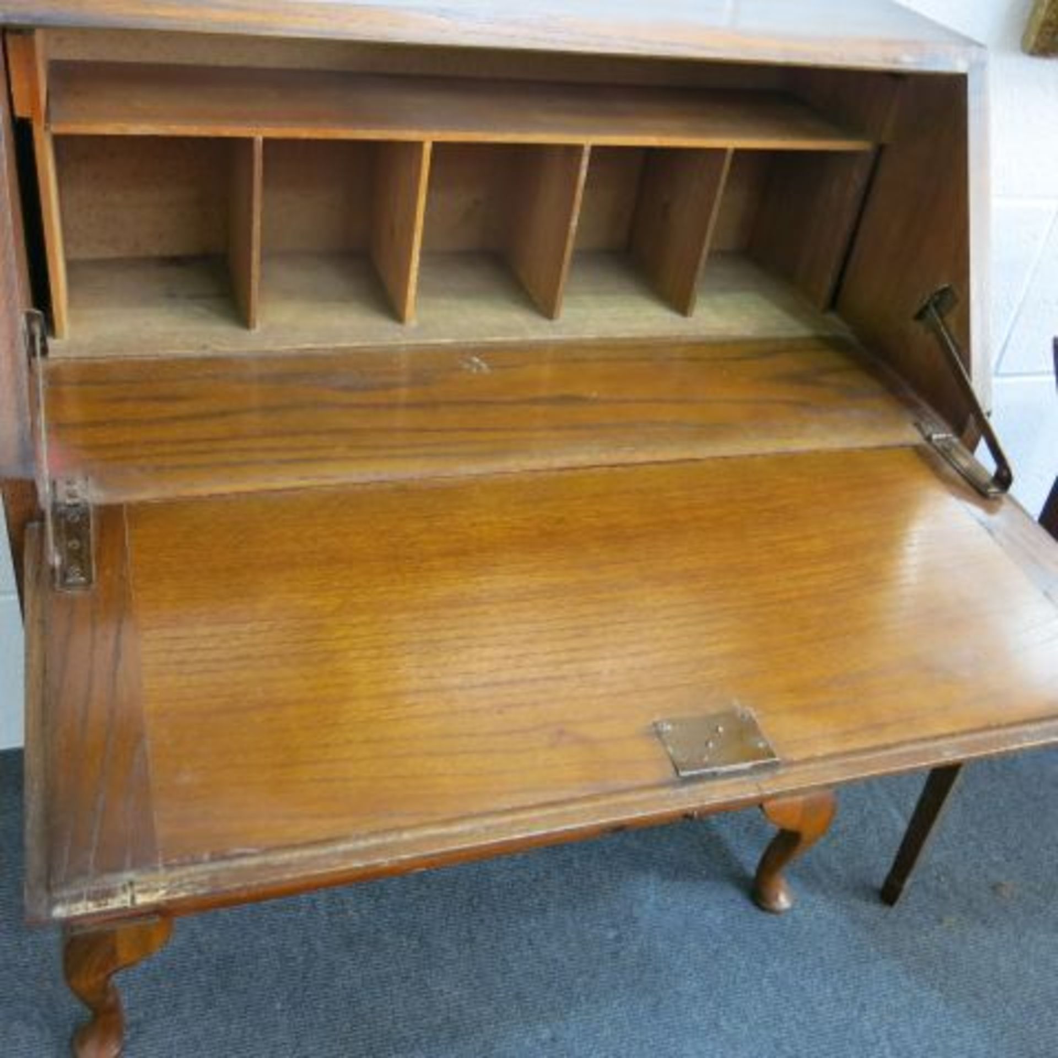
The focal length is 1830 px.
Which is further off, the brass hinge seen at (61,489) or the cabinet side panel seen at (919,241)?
The cabinet side panel lies farther out.
